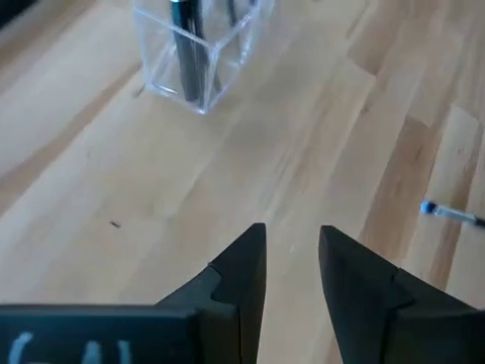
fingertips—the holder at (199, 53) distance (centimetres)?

Around 17.3 cm.

